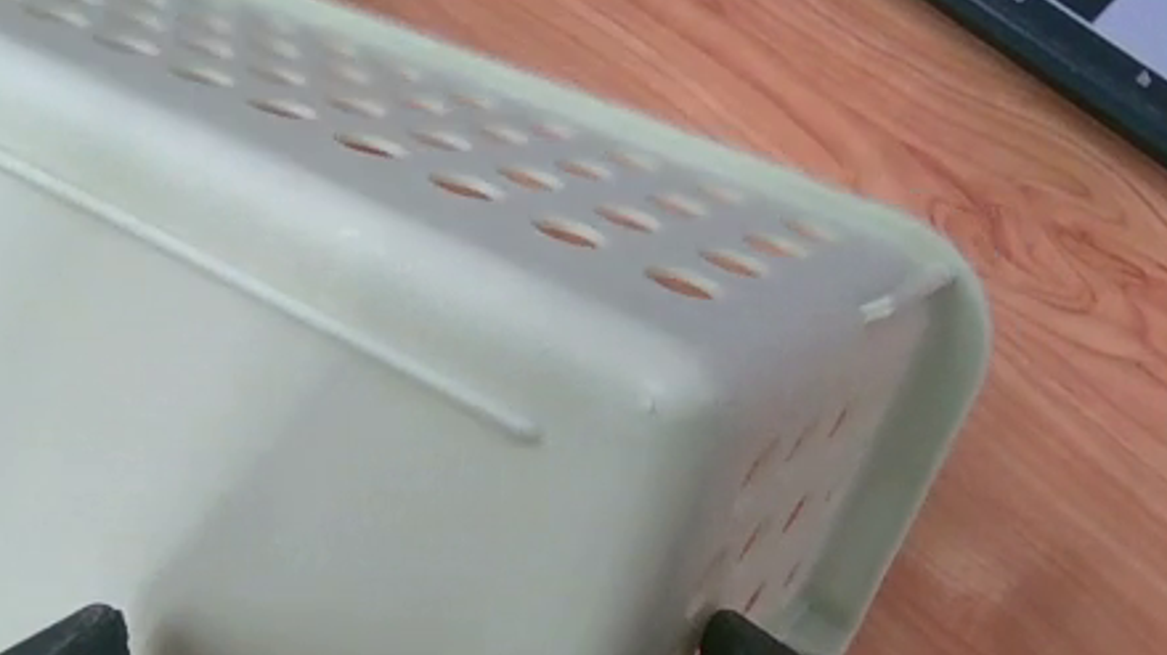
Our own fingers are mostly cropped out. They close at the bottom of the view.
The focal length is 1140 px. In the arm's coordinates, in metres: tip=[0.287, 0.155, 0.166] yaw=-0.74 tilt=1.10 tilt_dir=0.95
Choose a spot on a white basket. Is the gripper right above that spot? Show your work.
White basket: at (54, 279)
Going straight down, the gripper lands at: (408, 633)
Gap right in the picture ≈ -0.044 m
Gap up in the picture ≈ 0.045 m
Picture right, in the arm's axes = (cos(yaw), sin(yaw)) = (cos(-0.74), sin(-0.74)) = (0.738, -0.674)
Picture up, in the arm's axes = (-sin(yaw), cos(yaw)) = (0.674, 0.738)
Move = gap right * picture right + gap up * picture up = -0.044 * (0.738, -0.674) + 0.045 * (0.674, 0.738) = (-0.002, 0.063) m
Goal = tip + move = (0.287, 0.155) + (-0.002, 0.063) = (0.285, 0.218) m
Distance to move = sqrt((-0.002)^2 + 0.063^2) = 0.063 m
Lined up (within 0.02 m)? 0.063 >= 0.02, so no
